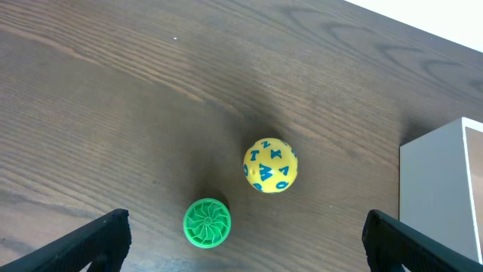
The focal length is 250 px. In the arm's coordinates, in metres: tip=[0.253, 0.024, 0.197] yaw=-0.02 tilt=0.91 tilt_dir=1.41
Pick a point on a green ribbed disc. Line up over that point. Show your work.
Green ribbed disc: pixel (207, 222)
Going straight down, the gripper lands at: (210, 241)
Error right in the picture: about -0.004 m
Error up in the picture: about 0.018 m
Picture right, in the arm's axes = (cos(yaw), sin(yaw)) = (cos(-0.02), sin(-0.02)) = (1.000, -0.020)
Picture up, in the arm's axes = (-sin(yaw), cos(yaw)) = (0.020, 1.000)
Move = error right * picture right + error up * picture up = -0.004 * (1.000, -0.020) + 0.018 * (0.020, 1.000) = (-0.004, 0.018) m
Goal = tip + move = (0.253, 0.024) + (-0.004, 0.018) = (0.249, 0.042) m
Length of the move = sqrt((-0.004)^2 + 0.018^2) = 0.018 m
Already lined up (within 0.02 m)? 0.018 < 0.02, so yes
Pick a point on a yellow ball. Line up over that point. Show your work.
Yellow ball: pixel (270, 162)
Going straight down, the gripper lands at: (210, 241)
Error right in the picture: about 0.056 m
Error up in the picture: about 0.078 m
Picture right, in the arm's axes = (cos(yaw), sin(yaw)) = (cos(-0.02), sin(-0.02)) = (1.000, -0.020)
Picture up, in the arm's axes = (-sin(yaw), cos(yaw)) = (0.020, 1.000)
Move = error right * picture right + error up * picture up = 0.056 * (1.000, -0.020) + 0.078 * (0.020, 1.000) = (0.058, 0.077) m
Goal = tip + move = (0.253, 0.024) + (0.058, 0.077) = (0.311, 0.101) m
Length of the move = sqrt(0.058^2 + 0.077^2) = 0.096 m
Already lined up (within 0.02 m)? 0.096 >= 0.02, so no
